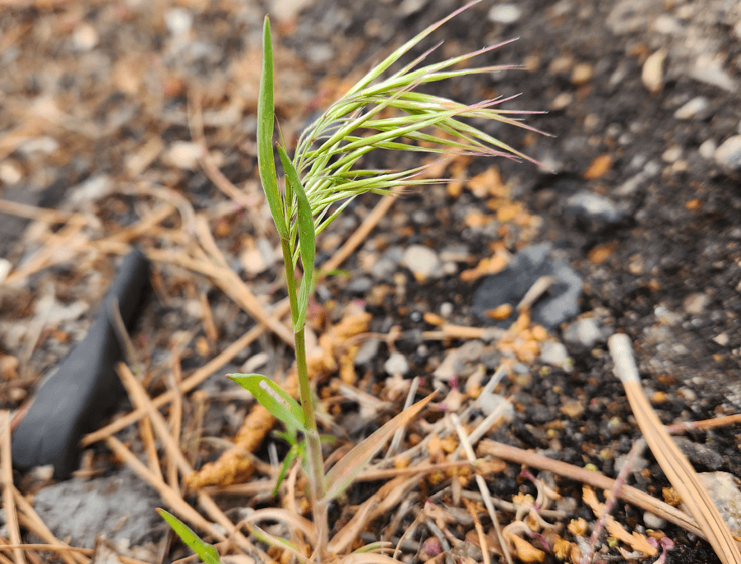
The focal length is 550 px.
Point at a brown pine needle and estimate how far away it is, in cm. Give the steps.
Pixel: (591, 480)
Endpoints: (481, 441), (703, 533)
Size in pixels = sqrt((703 - 481)^2 + (533 - 441)^2) = 240 px
True size ≈ 4.5 cm
Distance from the camera = focal length * true size / size in pixels = 550 * 4.5 / 240 = 10.3 cm
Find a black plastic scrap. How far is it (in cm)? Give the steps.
Pixel: (83, 381)
Endpoints: (27, 468), (145, 257)
Size in pixels = sqrt((145 - 27)^2 + (468 - 257)^2) = 242 px
True size ≈ 5.9 cm
Distance from the camera = focal length * true size / size in pixels = 550 * 5.9 / 242 = 13.4 cm
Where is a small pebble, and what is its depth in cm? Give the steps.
Pixel: (713, 76)
Endpoints: (695, 66), (738, 88)
Size in pixels = sqrt((738 - 695)^2 + (88 - 66)^2) = 48 px
True size ≈ 1.2 cm
Distance from the camera = focal length * true size / size in pixels = 550 * 1.2 / 48 = 13.8 cm
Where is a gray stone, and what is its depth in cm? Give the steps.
Pixel: (101, 510)
Endpoints: (34, 507), (155, 512)
Size in pixels = sqrt((155 - 34)^2 + (512 - 507)^2) = 121 px
True size ≈ 2.6 cm
Distance from the camera = focal length * true size / size in pixels = 550 * 2.6 / 121 = 11.8 cm
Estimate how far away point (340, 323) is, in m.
0.142
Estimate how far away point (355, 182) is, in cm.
7.9
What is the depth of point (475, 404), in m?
0.120
